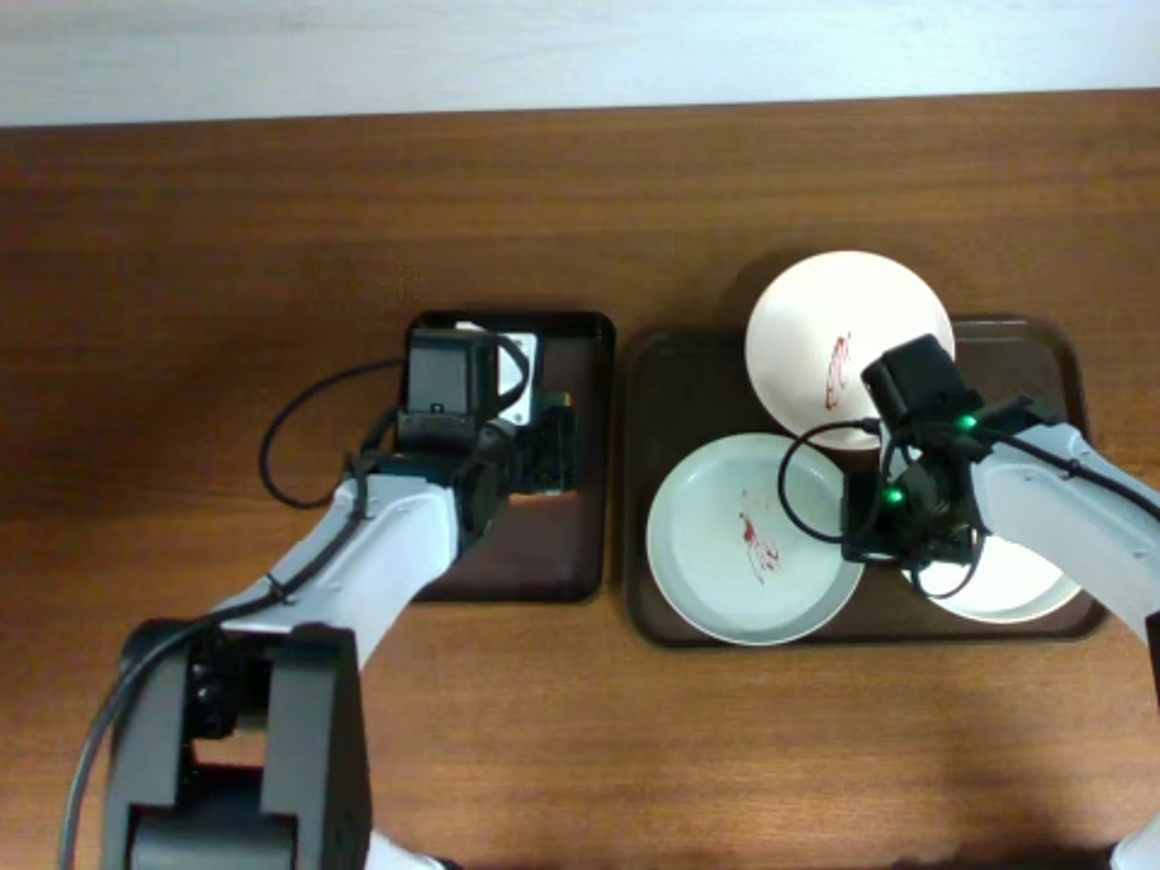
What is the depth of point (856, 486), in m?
0.823
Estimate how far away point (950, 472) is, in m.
0.668
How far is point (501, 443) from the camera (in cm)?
78.2
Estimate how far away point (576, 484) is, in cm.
85.7
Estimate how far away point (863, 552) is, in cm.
80.6
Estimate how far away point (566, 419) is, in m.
0.855
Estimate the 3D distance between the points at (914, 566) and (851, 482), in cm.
8.2
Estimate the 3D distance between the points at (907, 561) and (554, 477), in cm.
27.2
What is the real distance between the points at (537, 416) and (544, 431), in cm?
1.2
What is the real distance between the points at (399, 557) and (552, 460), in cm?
25.8
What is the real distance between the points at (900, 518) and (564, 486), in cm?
25.3
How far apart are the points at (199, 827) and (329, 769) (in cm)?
5.8
